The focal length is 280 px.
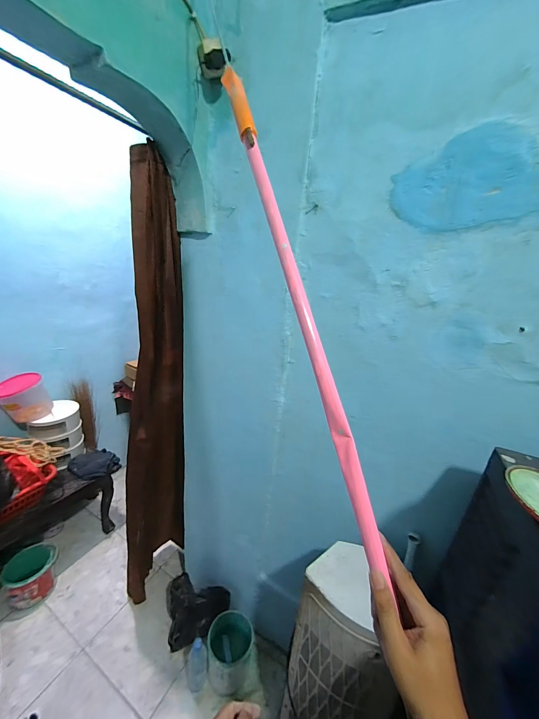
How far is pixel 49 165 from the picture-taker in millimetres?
1447

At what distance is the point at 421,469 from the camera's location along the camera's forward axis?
30.64 inches

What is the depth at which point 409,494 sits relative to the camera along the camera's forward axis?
2.628 feet

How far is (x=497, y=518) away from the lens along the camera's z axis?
53.6 centimetres

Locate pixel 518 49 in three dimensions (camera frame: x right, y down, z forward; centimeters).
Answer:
(46.0, -57.2, 49.9)

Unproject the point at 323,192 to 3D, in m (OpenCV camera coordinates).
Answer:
(0.143, -0.440, 0.720)

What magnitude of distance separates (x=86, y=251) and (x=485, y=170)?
1.90m

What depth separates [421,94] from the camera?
571 millimetres

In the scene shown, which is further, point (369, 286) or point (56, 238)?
point (56, 238)

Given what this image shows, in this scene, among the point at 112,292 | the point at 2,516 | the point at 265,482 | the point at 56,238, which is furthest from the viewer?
the point at 112,292

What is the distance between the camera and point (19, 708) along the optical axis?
1040mm

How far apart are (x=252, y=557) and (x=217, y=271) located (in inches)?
44.96

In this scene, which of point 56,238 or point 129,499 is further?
point 56,238

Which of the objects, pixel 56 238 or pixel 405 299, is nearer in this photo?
pixel 405 299

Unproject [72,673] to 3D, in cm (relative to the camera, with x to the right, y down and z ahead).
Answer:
(-77.1, 122.6, 111.5)

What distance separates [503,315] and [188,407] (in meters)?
1.03

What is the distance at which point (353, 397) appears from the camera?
817 millimetres

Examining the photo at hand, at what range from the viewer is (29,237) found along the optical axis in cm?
139.8

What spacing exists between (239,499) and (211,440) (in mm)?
265

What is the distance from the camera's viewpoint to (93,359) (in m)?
1.83

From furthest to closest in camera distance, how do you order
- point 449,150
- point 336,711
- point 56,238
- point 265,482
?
point 56,238 → point 265,482 → point 336,711 → point 449,150

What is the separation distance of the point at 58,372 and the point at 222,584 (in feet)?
4.75

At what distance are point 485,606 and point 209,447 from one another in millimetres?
882
